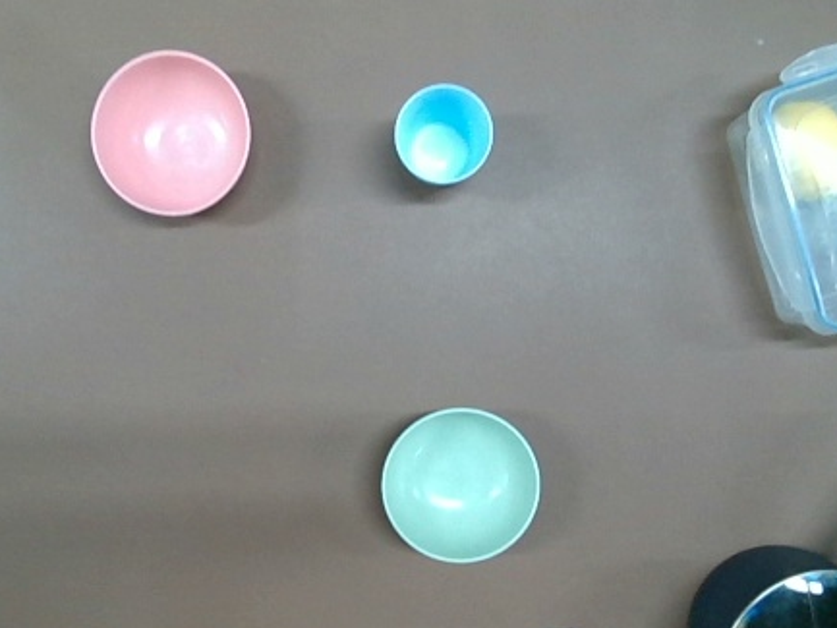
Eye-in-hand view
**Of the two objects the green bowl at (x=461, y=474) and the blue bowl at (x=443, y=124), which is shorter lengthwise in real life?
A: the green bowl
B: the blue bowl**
B

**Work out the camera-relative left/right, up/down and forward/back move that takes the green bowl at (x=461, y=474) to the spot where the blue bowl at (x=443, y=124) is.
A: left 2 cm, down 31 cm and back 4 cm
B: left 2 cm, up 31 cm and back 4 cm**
B

